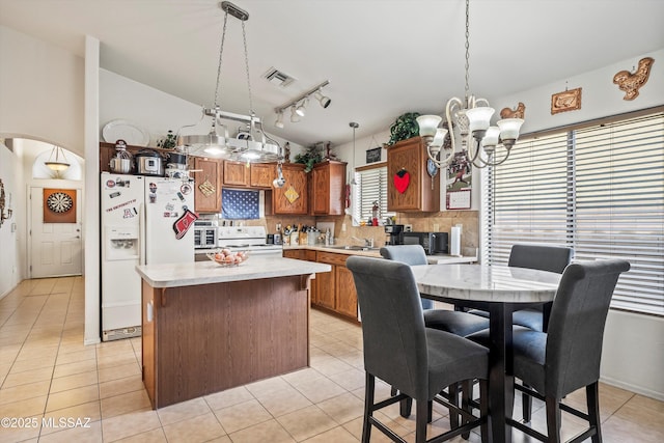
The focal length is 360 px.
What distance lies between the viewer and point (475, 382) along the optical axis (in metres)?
2.38

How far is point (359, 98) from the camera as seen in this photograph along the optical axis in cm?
401

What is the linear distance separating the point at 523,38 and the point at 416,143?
59.2 inches

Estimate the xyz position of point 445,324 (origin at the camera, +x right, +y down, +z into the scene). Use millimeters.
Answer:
(728, 658, 2277)

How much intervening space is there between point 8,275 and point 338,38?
6910 millimetres

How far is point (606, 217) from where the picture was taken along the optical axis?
2848mm

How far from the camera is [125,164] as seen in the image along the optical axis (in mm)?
3934

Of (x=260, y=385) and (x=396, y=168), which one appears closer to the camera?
(x=260, y=385)

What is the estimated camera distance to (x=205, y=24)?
3.22m

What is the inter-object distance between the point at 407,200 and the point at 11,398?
3.81 metres

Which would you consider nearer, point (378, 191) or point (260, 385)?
point (260, 385)

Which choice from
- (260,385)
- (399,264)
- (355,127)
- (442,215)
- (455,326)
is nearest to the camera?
(399,264)

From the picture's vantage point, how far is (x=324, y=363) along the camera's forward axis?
315cm

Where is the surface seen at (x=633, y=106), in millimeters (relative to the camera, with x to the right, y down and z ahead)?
(2219, -848, 2617)

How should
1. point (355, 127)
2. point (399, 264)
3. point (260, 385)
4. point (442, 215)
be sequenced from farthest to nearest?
1. point (355, 127)
2. point (442, 215)
3. point (260, 385)
4. point (399, 264)

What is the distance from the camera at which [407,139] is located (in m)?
4.09

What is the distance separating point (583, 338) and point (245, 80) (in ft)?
12.9

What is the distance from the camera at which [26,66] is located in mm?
3918

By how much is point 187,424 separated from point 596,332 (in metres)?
2.33

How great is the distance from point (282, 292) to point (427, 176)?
6.92 ft

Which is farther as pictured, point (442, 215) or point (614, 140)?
point (442, 215)

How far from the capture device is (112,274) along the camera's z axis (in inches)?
150

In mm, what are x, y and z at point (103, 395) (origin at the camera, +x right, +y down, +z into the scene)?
(-1646, 1254, 2559)
